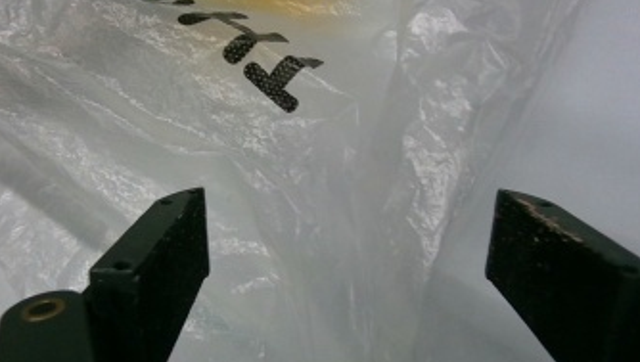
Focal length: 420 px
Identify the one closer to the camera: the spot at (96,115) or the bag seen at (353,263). bag seen at (353,263)
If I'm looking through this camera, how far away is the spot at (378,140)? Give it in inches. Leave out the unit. 5.6
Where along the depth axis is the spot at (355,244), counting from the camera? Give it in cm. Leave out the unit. 12.0
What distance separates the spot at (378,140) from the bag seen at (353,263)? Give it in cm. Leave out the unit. 4.3
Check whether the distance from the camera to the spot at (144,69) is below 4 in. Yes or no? no
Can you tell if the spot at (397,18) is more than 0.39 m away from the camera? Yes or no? no
